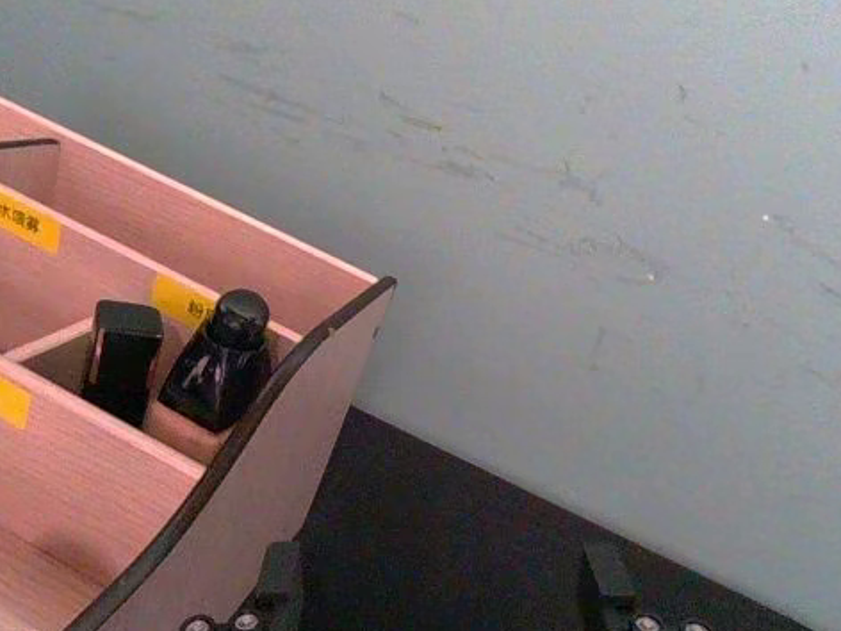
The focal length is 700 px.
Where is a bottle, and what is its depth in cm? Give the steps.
Pixel: (221, 369)
Edges: (190, 419), (265, 301)
Size in pixels = √((265 − 190)² + (419 − 301)²) = 140 px
Physical size ≈ 4.2 cm
Depth = focal length × physical size / size in pixels = 700 × 4.2 / 140 = 21.0 cm
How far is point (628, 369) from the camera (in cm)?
40.6
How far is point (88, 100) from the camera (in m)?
0.443
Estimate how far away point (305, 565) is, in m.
0.327
